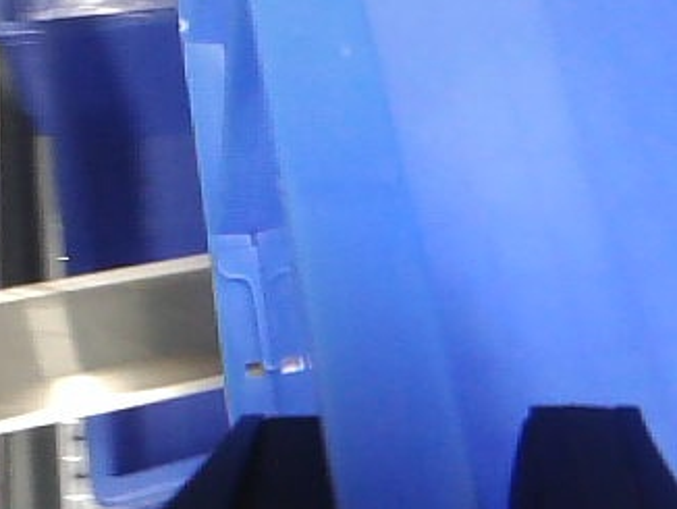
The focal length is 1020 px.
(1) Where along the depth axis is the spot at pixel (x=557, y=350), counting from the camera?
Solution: 0.286 meters
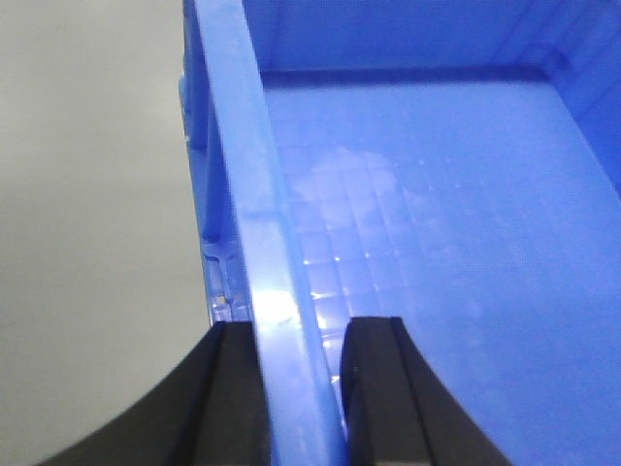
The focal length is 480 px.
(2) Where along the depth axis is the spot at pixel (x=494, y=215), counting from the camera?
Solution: 0.338 meters
